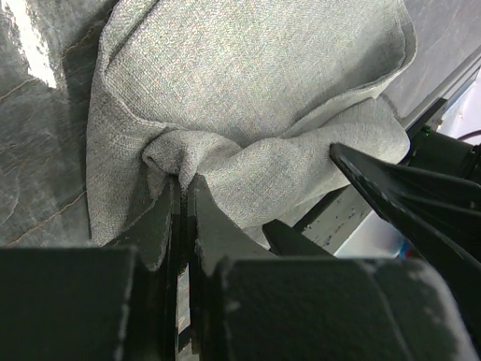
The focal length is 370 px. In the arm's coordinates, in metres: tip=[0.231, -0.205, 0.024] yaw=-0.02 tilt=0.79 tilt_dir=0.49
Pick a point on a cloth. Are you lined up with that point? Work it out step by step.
Cloth: at (251, 50)
Where the gripper would land if it went straight down: (157, 164)
Gap right in the picture ≈ 0.057 m
Gap up in the picture ≈ 0.040 m
Picture right, in the arm's axes = (cos(yaw), sin(yaw)) = (cos(-0.02), sin(-0.02)) = (1.000, -0.020)
Picture up, in the arm's axes = (-sin(yaw), cos(yaw)) = (0.020, 1.000)
Move = gap right * picture right + gap up * picture up = 0.057 * (1.000, -0.020) + 0.040 * (0.020, 1.000) = (0.058, 0.039) m
Target = tip + move = (0.231, -0.205) + (0.058, 0.039) = (0.289, -0.166) m
Distance to move = sqrt(0.058^2 + 0.039^2) = 0.070 m
Lined up (within 0.02 m)? 0.070 >= 0.02, so no
